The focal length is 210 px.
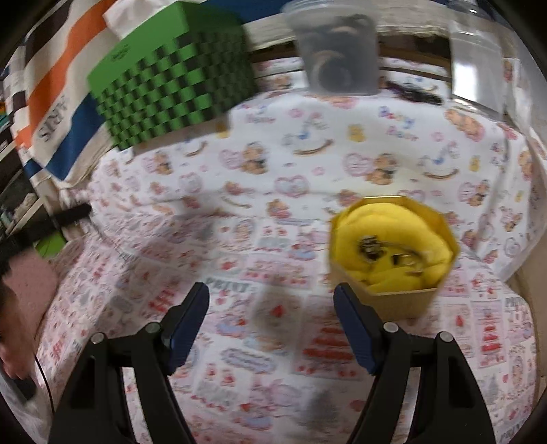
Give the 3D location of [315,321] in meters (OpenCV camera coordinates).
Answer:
(0.036, 0.075, 0.159)

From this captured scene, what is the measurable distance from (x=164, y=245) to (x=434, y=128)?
34.0 centimetres

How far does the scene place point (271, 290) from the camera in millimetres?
190

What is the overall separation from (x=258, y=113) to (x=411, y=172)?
158 millimetres

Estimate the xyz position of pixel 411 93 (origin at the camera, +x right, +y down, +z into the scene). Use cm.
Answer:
(12.8, -12.7, 12.9)

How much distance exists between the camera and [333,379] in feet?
0.39

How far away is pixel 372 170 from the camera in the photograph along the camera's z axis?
0.18 m

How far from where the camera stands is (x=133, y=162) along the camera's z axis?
253mm

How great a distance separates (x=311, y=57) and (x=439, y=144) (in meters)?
0.14

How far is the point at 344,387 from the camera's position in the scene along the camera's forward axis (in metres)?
0.11

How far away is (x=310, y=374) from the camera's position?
0.13m

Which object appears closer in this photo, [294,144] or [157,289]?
[294,144]

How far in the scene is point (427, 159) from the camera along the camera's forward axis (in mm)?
144

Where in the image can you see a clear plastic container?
[338,51]

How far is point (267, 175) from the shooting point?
22.0cm

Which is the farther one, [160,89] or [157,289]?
[157,289]

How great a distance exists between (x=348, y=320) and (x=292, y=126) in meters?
0.17

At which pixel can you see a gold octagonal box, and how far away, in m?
(393, 253), 0.171 m
